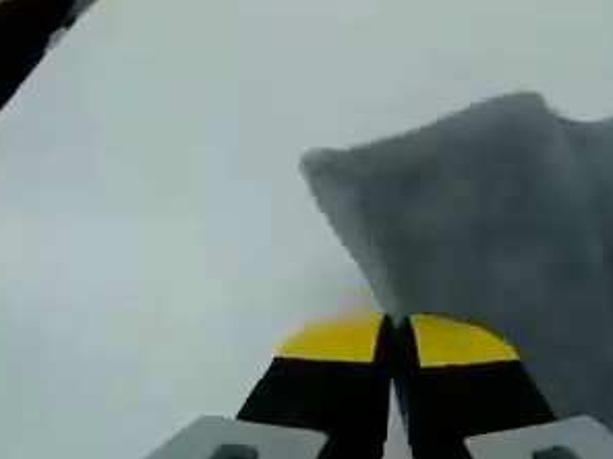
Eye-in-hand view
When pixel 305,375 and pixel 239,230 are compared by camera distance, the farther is pixel 239,230.
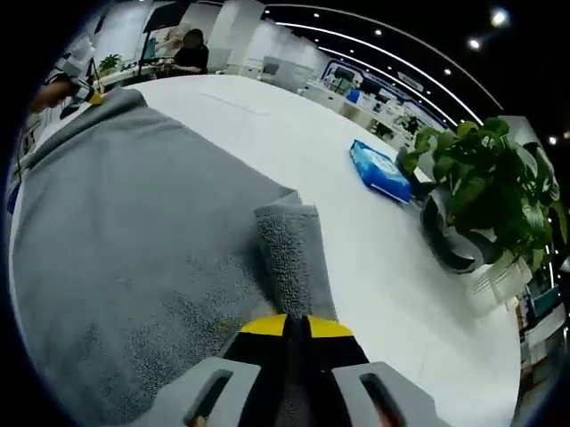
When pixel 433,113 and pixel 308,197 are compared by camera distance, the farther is pixel 433,113.
